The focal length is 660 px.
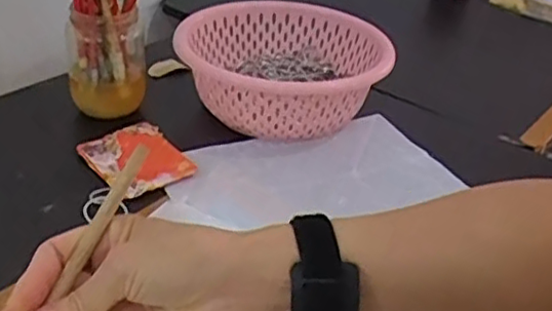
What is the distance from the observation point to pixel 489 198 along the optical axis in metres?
0.364

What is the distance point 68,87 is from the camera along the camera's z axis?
0.713 metres

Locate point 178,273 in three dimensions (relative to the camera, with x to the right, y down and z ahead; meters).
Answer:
(-0.050, 0.060, 0.337)

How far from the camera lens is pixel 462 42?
4.123ft

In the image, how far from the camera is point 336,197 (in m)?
0.625

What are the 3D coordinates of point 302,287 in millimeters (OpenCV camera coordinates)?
(14, 69, 344)

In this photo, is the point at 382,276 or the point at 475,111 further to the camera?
the point at 475,111

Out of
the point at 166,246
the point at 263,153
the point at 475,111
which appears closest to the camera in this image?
the point at 166,246

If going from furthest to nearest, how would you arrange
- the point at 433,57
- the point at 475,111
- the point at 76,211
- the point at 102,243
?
1. the point at 475,111
2. the point at 433,57
3. the point at 76,211
4. the point at 102,243

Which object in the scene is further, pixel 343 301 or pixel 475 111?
pixel 475 111

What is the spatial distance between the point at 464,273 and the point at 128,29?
458 millimetres

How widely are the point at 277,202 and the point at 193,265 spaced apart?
271 mm

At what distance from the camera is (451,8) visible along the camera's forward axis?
1.142 m

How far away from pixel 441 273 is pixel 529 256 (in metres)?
0.048

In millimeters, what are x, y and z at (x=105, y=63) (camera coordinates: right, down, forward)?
(-177, -95, 684)

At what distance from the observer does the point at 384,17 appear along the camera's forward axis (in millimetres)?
1284

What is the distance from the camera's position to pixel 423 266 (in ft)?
1.118

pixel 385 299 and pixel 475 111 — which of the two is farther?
pixel 475 111

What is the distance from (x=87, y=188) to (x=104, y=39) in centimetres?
16.9

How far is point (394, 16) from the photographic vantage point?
1.264 metres

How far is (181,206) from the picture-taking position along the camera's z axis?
1.900ft

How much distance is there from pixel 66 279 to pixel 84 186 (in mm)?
248

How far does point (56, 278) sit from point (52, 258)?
0.45 inches
